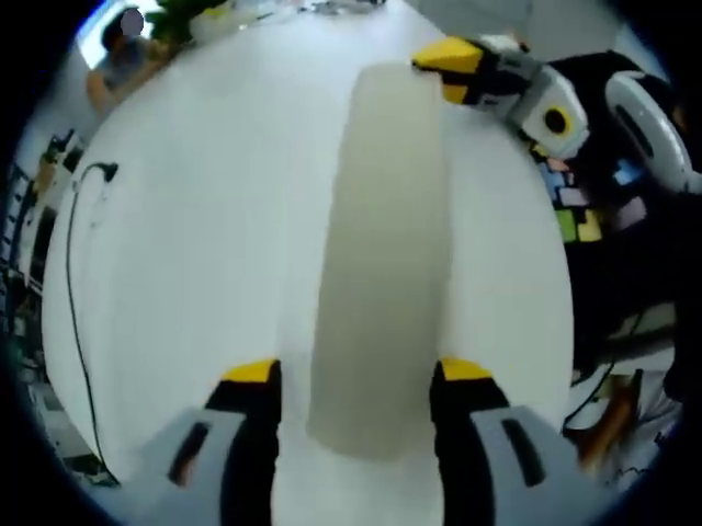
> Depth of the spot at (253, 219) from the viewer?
0.155 m
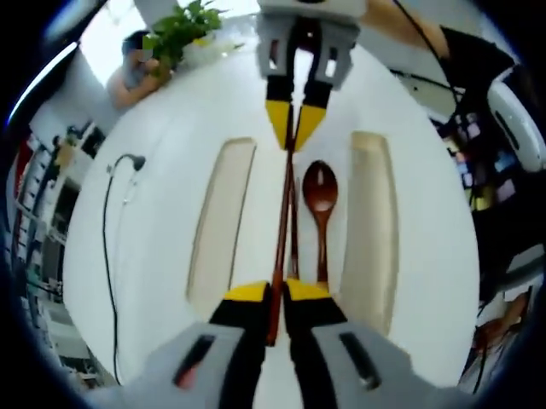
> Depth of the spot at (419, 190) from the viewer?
0.175 m
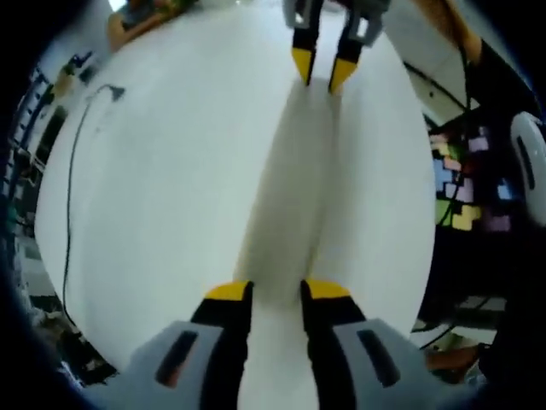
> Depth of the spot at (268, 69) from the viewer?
0.206 m
